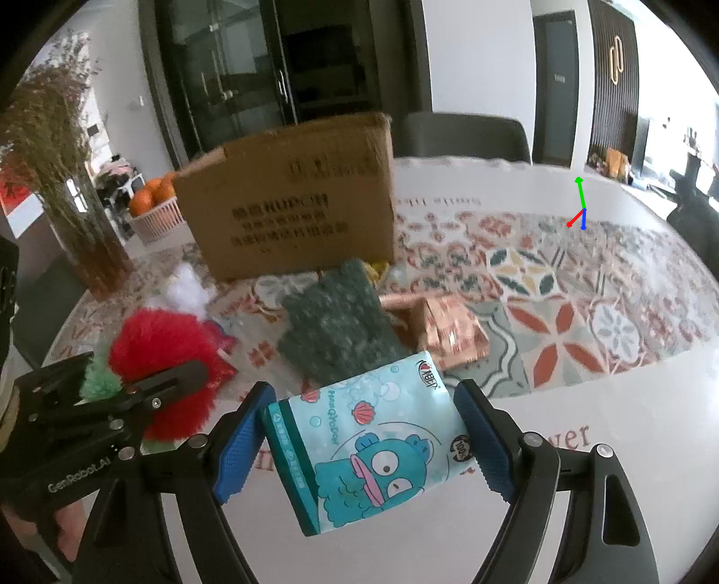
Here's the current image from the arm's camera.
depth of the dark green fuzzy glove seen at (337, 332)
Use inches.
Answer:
~8.4 inches
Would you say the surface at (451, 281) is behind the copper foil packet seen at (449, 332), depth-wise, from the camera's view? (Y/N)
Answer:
Y
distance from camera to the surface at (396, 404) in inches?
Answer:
~3.7 inches
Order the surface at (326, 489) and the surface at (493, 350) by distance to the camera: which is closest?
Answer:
the surface at (326, 489)
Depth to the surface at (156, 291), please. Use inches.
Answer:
~13.6 inches
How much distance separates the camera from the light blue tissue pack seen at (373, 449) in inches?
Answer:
~3.4 inches
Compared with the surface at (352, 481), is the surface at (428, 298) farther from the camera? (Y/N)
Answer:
Y
